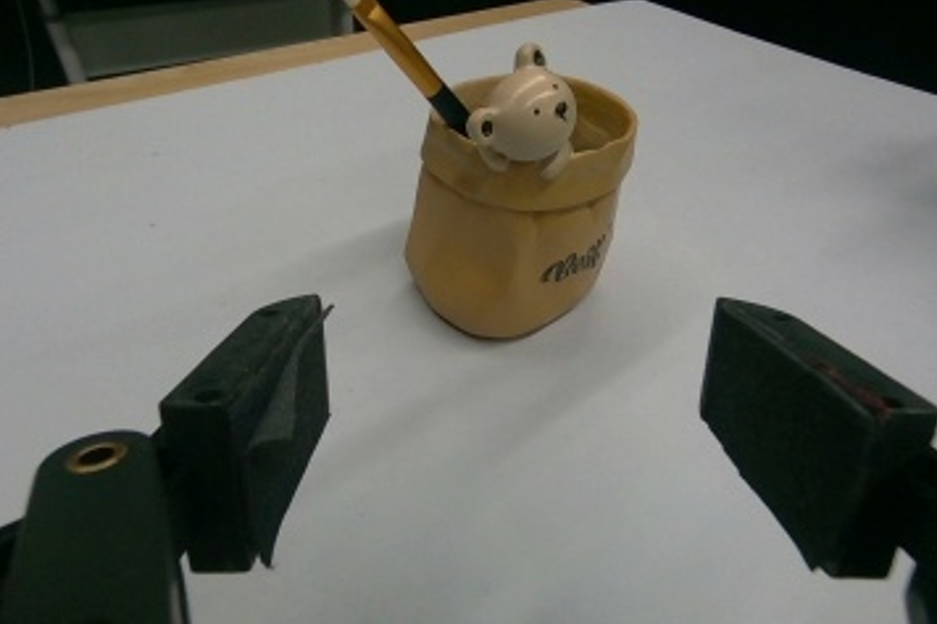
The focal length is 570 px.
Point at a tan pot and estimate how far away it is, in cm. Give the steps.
Location: (509, 240)
Endpoints: (421, 190), (610, 221)
Size in the image = sqrt((610 - 421)^2 + (221 - 190)^2) = 192 px
Actual size ≈ 7.1 cm
Distance from the camera = focal length * actual size / size in the image = 570 * 7.1 / 192 = 21.1 cm
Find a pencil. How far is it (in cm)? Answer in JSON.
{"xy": [385, 25], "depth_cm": 15.5}
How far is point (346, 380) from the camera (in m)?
0.209
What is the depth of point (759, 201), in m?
0.325
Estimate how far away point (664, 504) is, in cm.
18.1
